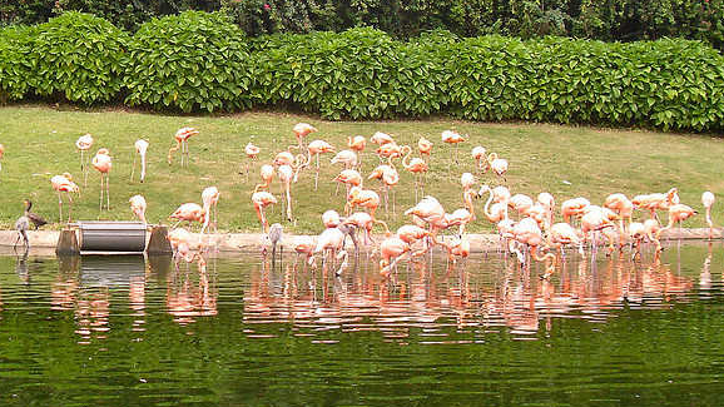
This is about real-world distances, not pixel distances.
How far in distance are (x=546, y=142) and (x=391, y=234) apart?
991 cm

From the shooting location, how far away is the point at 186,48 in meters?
25.1

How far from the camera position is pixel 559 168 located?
23.1 metres

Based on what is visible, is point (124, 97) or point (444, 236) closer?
point (444, 236)

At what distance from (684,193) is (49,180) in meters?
11.6

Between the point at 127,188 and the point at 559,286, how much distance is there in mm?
9020

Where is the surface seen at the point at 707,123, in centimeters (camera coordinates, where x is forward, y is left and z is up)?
(2757, -803, 187)

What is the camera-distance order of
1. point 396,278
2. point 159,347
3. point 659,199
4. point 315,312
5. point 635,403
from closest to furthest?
point 635,403 → point 159,347 → point 315,312 → point 396,278 → point 659,199

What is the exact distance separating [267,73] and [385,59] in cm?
260

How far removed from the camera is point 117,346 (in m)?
9.31

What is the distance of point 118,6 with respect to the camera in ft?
92.6

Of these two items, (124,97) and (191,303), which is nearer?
(191,303)

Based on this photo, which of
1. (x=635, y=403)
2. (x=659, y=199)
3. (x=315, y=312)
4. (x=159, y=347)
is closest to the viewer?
(x=635, y=403)

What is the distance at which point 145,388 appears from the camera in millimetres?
7864

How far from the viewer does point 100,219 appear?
18.1 m

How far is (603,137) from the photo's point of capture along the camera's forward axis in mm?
26345

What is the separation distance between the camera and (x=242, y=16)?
2685 centimetres

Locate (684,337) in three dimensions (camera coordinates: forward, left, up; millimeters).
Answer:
(9986, -2720, -1130)

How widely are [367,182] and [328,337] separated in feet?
37.6

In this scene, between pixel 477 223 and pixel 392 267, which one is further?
pixel 477 223

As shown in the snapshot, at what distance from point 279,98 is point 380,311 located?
15875 mm

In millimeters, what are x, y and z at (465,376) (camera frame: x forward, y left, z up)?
(8310, -726, -1214)

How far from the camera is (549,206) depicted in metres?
17.5
